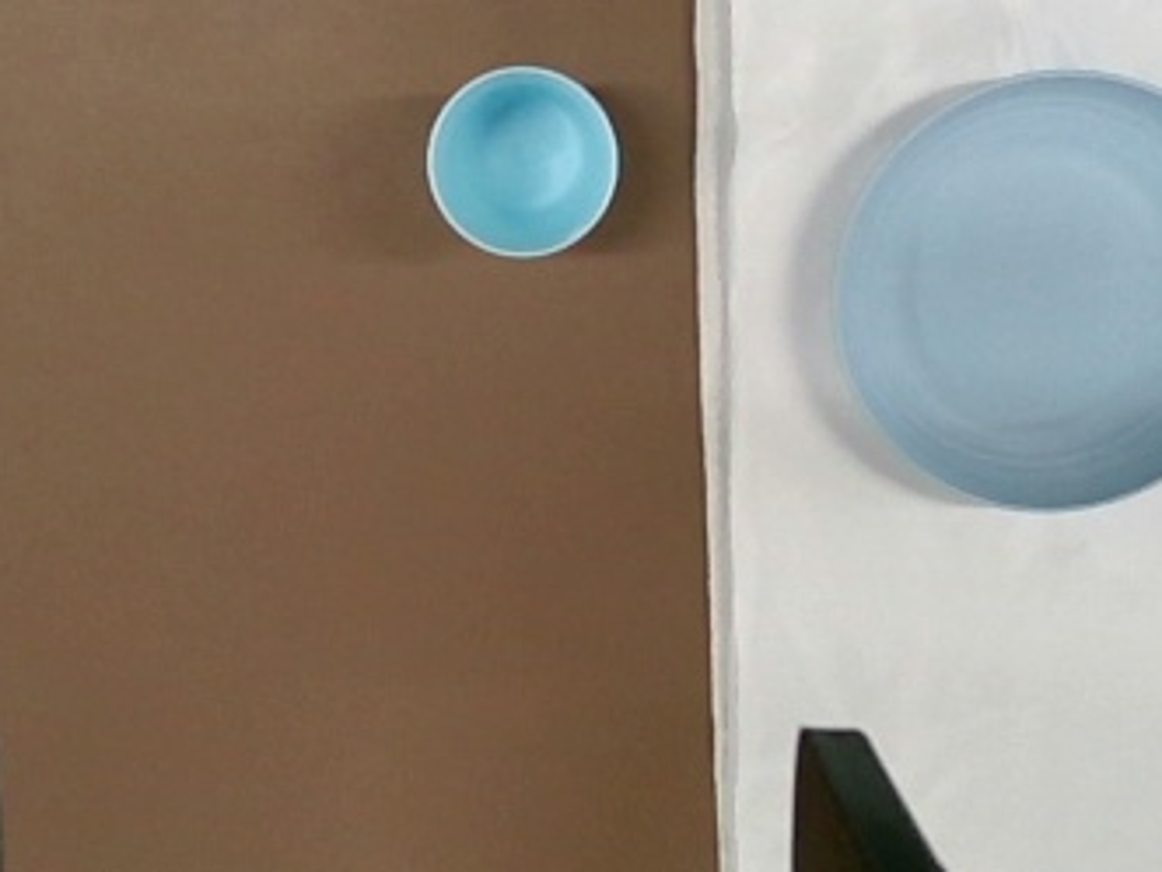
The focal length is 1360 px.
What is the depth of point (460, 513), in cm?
65.0
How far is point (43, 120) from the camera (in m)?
0.635
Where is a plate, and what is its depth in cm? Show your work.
Pixel: (1055, 306)
Edge pixels: (1058, 75), (1058, 506)
Span in pixels = 506 − 75 = 431 px
True span ≈ 19.5 cm
Depth = focal length × true span / span in pixels = 1360 × 19.5 / 431 = 61.5 cm
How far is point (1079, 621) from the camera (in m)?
0.639
